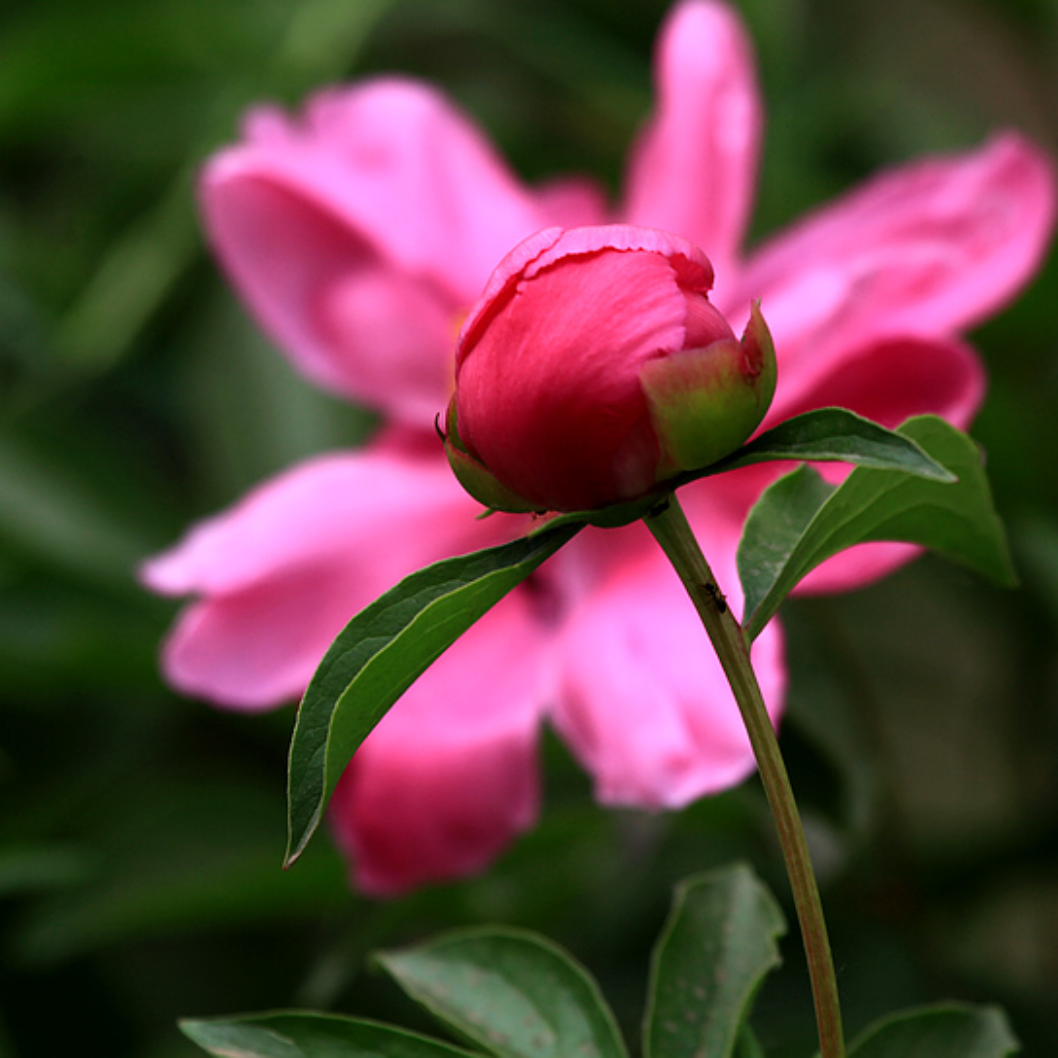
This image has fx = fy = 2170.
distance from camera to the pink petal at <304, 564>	29 cm
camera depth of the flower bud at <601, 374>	21 cm
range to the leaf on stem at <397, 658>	21 cm
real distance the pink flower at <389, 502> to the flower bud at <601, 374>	9 cm
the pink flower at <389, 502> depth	30 cm
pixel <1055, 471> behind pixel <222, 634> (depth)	14 cm
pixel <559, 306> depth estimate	22 cm
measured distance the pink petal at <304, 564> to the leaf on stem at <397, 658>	8 cm
